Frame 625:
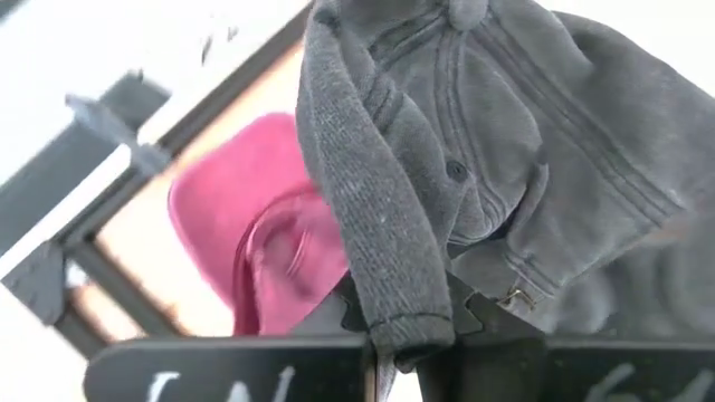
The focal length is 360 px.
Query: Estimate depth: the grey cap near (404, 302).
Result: 2.6 in from the camera.
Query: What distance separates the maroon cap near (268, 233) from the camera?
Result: The camera is 12.9 in from the maroon cap near (268, 233).
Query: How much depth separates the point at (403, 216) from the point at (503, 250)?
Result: Looks like 4.0 in.
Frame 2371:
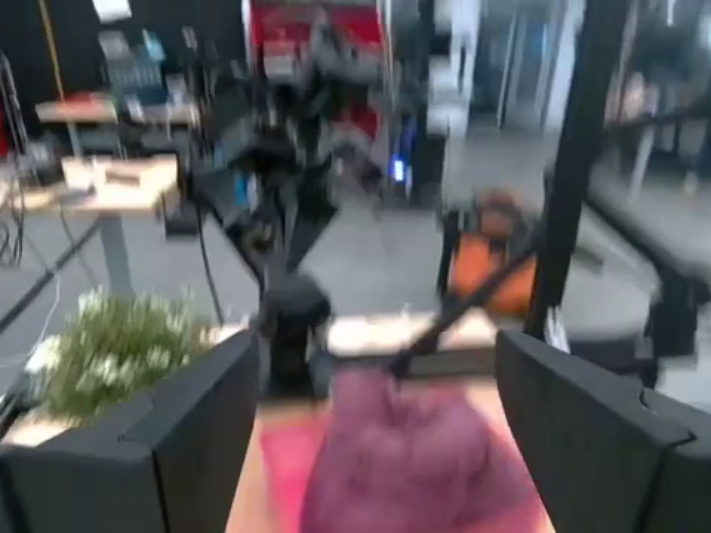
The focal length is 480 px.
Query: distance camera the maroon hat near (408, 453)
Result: 16.1 in or so.
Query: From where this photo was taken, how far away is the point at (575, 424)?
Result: Maybe 3.1 in.
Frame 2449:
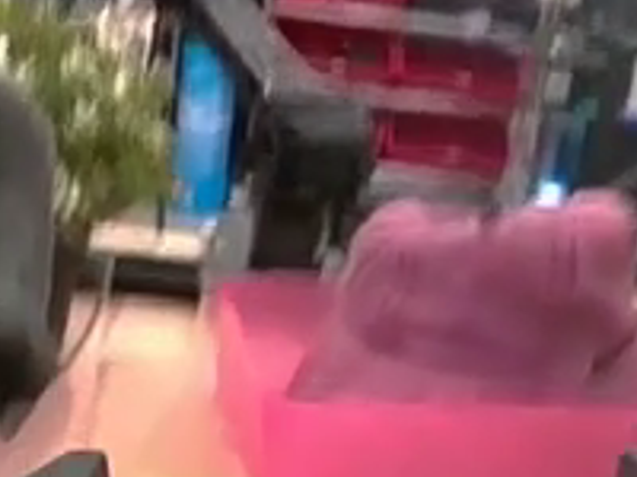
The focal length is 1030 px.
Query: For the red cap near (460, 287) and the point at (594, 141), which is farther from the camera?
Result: The farther one is the point at (594, 141).
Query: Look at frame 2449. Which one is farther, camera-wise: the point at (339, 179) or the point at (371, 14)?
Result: The point at (371, 14) lies farther out.
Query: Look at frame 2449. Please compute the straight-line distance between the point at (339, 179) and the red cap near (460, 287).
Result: Best guess: 10.4 in.
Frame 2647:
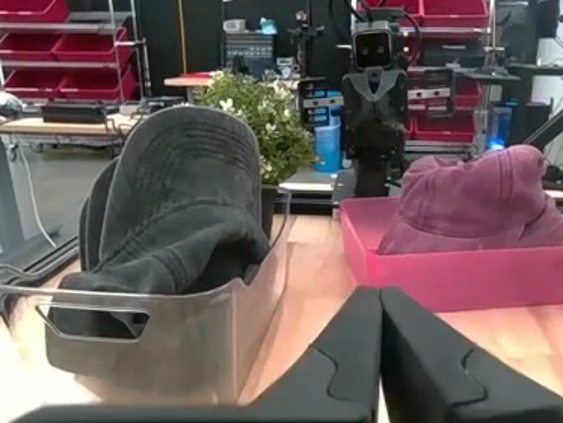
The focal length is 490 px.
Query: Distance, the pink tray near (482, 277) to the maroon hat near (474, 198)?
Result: Estimated: 3.3 in.
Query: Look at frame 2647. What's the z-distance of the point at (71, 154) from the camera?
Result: About 190.9 in.
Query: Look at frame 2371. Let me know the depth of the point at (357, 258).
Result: The camera is 134.4 in from the point at (357, 258).
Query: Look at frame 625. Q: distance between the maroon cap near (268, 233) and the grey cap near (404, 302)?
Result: Straight line: 10.9 in.
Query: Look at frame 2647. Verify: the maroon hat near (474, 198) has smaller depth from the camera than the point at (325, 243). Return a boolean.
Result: true
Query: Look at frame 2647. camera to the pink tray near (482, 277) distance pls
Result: Around 19.1 in.
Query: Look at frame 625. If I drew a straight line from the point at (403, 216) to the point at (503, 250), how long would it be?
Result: Looks like 4.8 in.
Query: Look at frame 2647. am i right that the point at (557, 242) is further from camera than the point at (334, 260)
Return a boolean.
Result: false
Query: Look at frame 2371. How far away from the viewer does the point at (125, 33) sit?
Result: 178.7 in from the camera.
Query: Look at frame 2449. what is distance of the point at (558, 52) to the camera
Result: Close to 193.9 in.
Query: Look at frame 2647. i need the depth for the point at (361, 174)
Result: 29.4 in.
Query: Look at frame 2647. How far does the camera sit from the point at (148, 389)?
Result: I'd estimate 12.5 in.
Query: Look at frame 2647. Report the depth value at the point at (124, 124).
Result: The depth is 88.9 in.
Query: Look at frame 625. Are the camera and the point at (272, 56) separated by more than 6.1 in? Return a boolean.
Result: true
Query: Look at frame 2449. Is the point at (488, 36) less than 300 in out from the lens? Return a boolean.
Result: true
